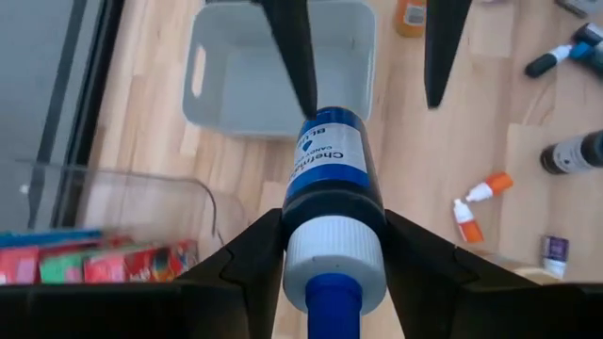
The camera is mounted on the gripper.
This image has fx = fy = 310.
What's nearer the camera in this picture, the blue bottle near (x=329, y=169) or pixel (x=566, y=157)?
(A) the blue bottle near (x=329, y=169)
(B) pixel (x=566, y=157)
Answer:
A
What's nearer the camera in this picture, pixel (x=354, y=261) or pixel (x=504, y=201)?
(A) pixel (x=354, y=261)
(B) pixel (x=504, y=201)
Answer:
A
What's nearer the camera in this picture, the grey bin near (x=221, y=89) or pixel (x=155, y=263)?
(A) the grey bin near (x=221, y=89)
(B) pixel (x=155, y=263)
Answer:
B
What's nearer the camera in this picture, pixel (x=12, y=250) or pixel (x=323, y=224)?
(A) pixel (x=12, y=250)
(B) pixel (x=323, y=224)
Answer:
B
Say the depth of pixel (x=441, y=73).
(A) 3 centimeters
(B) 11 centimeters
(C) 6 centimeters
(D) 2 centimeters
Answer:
B
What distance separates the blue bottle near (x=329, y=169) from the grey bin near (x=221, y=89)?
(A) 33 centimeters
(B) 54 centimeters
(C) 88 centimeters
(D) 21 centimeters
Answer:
A
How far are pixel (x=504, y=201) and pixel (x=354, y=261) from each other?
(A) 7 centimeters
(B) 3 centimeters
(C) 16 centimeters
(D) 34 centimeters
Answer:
D
